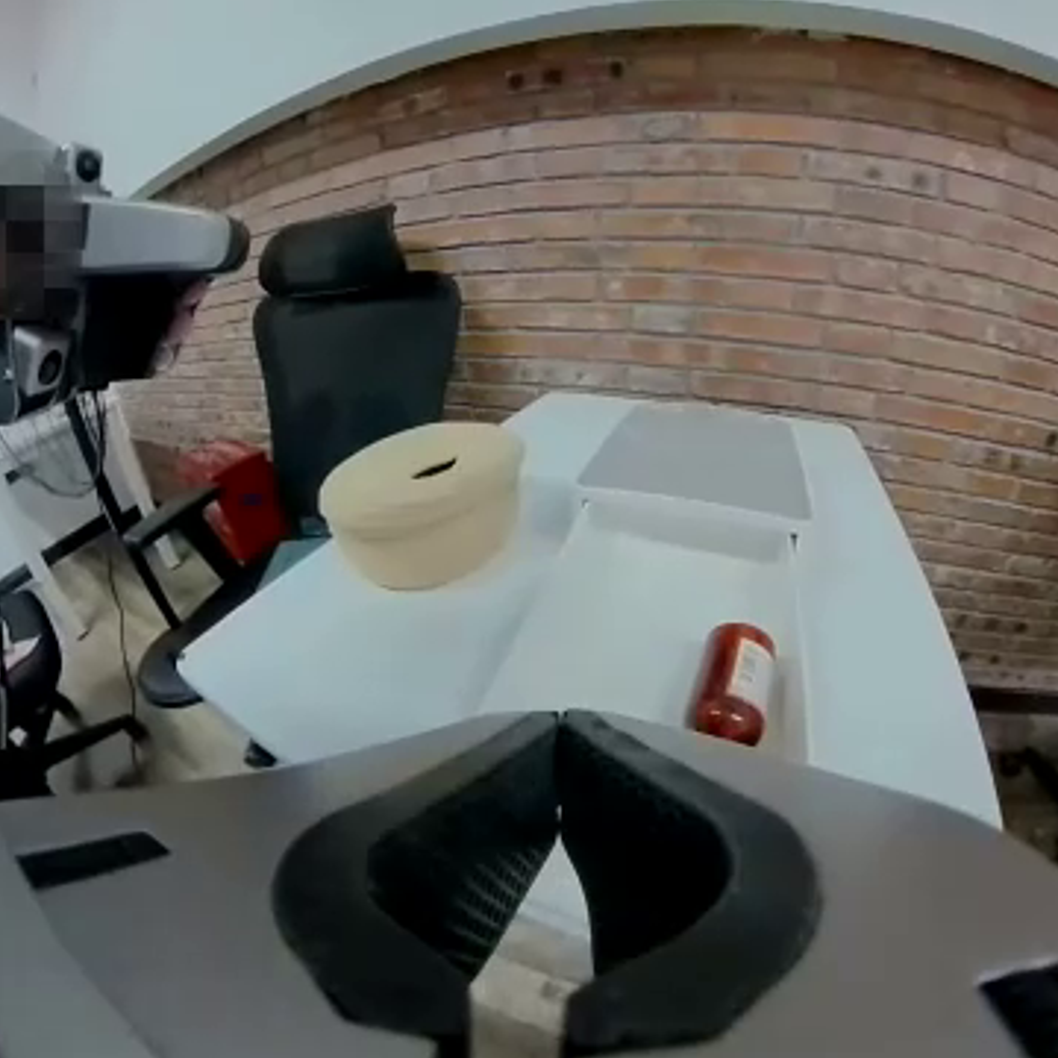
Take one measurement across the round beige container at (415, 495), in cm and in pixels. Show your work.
Real size ≈ 18.4 cm
Edge pixels: (339, 547), (520, 463)
Size in pixels = √((520 − 339)² + (547 − 463)²) = 200 px
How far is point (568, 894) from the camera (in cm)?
18.1
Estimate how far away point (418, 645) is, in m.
0.334
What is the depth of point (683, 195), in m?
0.691
